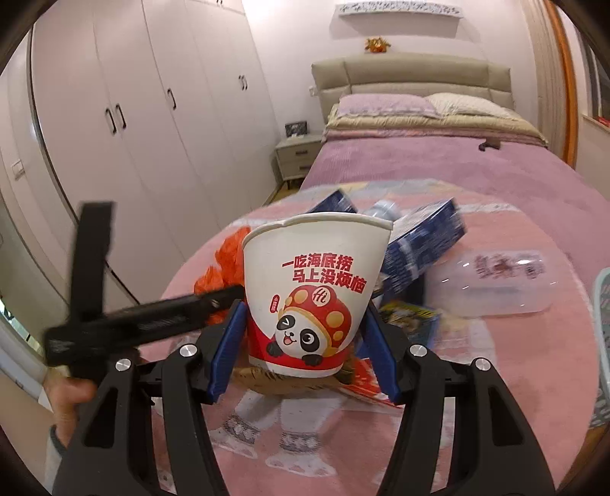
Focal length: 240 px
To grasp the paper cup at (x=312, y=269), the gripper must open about 5.9cm.
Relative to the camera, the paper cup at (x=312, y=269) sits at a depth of 9.8cm.
